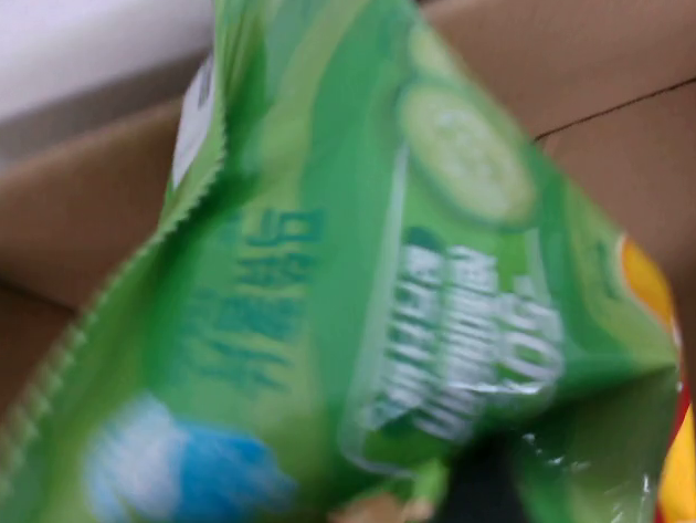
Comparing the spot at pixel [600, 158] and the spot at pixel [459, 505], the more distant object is the spot at pixel [600, 158].
